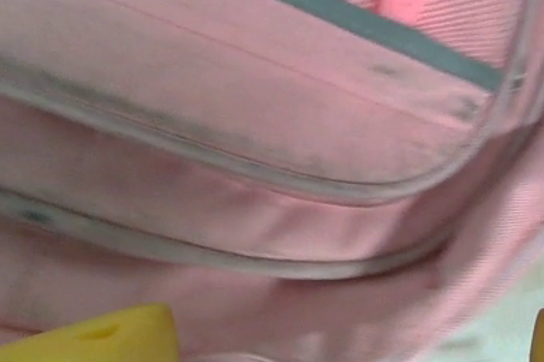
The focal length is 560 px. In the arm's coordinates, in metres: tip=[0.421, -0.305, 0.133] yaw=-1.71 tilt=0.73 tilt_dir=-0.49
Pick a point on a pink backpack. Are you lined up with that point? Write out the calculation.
Pink backpack: at (281, 62)
Spot straight below the gripper: (289, 306)
Gap right in the picture ≈ -0.005 m
Gap up in the picture ≈ 0.065 m
Picture right, in the arm's axes = (cos(yaw), sin(yaw)) = (cos(-1.71), sin(-1.71)) = (-0.139, -0.990)
Picture up, in the arm's axes = (-sin(yaw), cos(yaw)) = (0.990, -0.139)
Move = gap right * picture right + gap up * picture up = -0.005 * (-0.139, -0.990) + 0.065 * (0.990, -0.139) = (0.065, -0.004) m
New position = tip + move = (0.421, -0.305) + (0.065, -0.004) = (0.486, -0.309) m
Distance to move = sqrt(0.065^2 + (-0.004)^2) = 0.065 m
Lined up (within 0.02 m)? 0.065 >= 0.02, so no
